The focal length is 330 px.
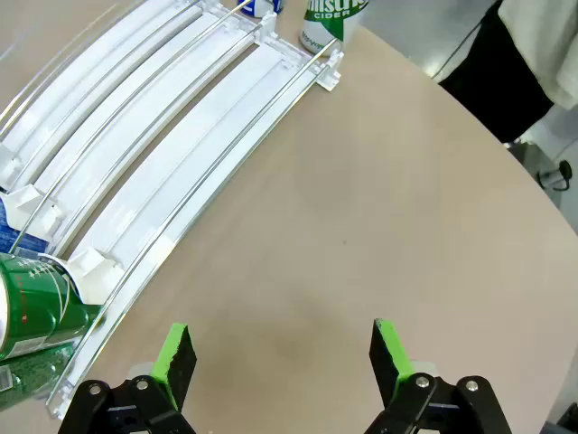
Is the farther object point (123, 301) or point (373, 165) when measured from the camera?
point (373, 165)

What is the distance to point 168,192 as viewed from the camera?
24.6 cm

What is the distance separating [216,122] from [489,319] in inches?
12.58

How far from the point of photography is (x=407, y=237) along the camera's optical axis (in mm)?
279

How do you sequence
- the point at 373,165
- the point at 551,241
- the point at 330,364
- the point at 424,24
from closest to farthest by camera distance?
the point at 330,364
the point at 373,165
the point at 551,241
the point at 424,24

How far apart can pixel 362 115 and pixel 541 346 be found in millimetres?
337

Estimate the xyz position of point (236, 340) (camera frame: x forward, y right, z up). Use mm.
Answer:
(238, -41, -87)

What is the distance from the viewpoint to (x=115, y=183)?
0.24 meters

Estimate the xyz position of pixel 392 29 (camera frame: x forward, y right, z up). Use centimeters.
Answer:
(147.7, 54.4, 104.9)

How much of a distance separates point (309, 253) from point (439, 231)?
0.13 m

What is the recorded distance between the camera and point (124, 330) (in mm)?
224

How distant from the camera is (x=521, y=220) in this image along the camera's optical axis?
0.31 m

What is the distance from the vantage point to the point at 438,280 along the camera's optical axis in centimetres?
27.7

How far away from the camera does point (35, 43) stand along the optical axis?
0.25 metres

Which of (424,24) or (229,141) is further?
(424,24)

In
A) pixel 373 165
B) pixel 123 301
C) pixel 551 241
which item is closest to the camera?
pixel 123 301

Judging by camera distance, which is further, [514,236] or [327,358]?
[514,236]

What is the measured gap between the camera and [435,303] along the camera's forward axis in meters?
0.27

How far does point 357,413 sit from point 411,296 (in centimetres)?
11.2

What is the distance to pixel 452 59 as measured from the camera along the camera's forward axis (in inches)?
60.00

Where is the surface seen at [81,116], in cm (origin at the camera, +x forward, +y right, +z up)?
(24.4, -18.8, 9.9)

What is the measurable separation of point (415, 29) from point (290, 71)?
1712mm

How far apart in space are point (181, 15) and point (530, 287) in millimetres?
481
